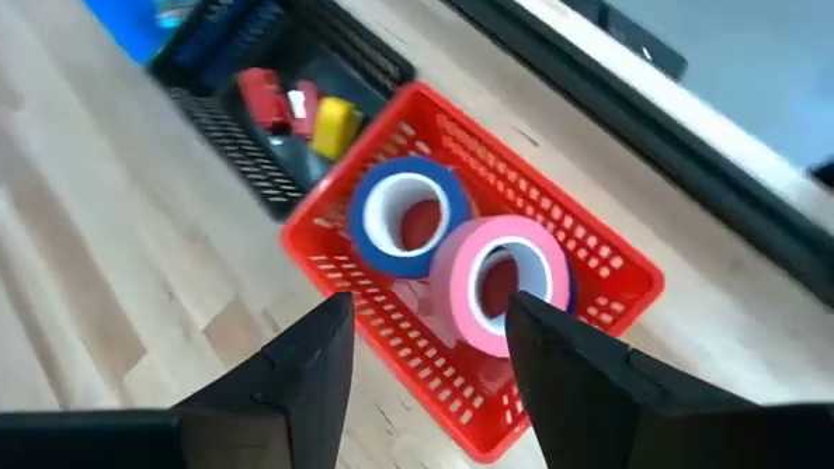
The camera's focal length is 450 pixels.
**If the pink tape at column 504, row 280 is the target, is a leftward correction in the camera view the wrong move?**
Yes

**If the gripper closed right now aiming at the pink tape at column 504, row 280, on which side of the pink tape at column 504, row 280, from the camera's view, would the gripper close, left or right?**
Left

